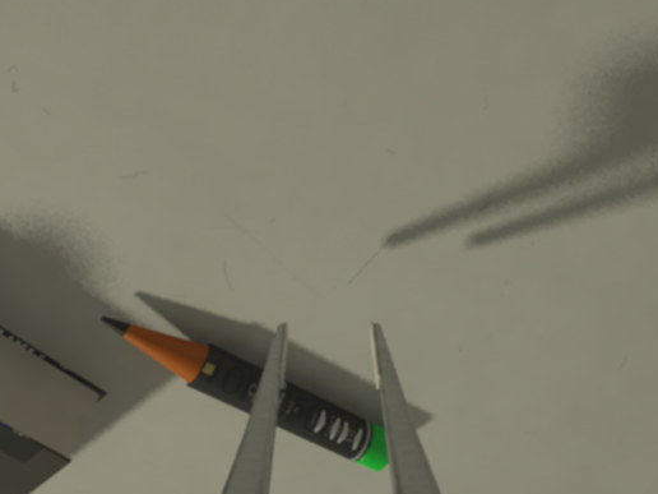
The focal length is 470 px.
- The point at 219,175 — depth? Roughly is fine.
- Approximately 147 millimetres.
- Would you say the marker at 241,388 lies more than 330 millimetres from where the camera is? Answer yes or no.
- No.
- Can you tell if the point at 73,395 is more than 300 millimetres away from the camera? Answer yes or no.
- No.
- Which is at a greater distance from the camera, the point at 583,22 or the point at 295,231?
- The point at 295,231.
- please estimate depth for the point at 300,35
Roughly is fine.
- Approximately 127 millimetres.
